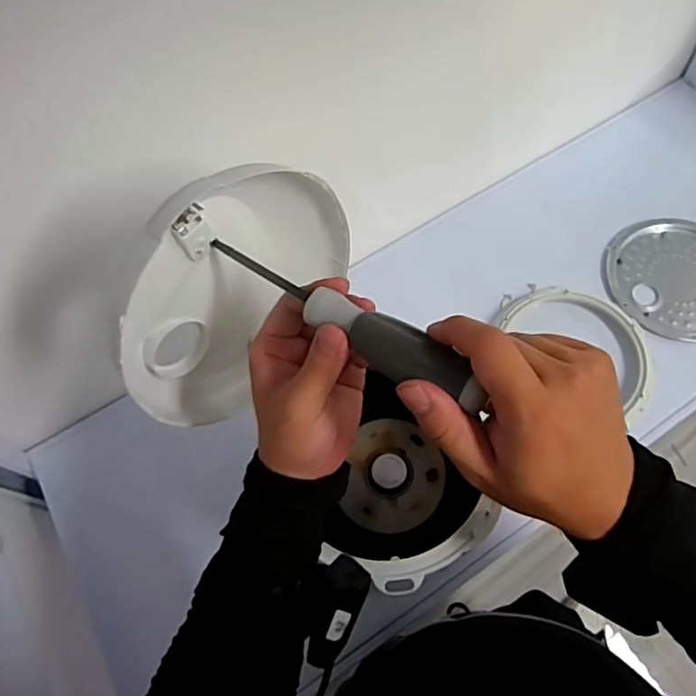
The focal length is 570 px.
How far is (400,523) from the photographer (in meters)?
0.559

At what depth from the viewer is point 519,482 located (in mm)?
271

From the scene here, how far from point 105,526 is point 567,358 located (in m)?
0.599

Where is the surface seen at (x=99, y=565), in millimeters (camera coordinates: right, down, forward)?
(-280, 246, 674)

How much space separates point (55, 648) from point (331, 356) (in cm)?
55.0

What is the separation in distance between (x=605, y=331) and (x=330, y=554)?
45.7 centimetres

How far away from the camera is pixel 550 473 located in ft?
0.874

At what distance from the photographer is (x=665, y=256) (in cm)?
74.6

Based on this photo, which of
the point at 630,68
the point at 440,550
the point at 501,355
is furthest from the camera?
the point at 630,68

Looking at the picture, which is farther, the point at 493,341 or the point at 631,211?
the point at 631,211

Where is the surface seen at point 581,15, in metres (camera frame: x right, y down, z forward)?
(0.301, -0.427, 0.696)

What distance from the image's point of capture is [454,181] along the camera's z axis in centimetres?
78.1

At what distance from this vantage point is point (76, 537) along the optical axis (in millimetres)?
682

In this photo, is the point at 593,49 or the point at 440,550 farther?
the point at 593,49

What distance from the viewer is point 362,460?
58.4cm

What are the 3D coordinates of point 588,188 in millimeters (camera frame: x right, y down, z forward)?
(351, -233, 800)

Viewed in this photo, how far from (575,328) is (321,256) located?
14.73 inches

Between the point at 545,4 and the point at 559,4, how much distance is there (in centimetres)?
1.8

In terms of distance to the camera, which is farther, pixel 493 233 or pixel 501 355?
pixel 493 233

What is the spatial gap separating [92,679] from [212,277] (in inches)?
19.75

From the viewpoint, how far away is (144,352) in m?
0.407

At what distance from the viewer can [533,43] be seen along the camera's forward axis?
0.710m

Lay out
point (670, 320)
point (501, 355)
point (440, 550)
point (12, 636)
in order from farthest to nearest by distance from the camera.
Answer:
point (670, 320)
point (12, 636)
point (440, 550)
point (501, 355)
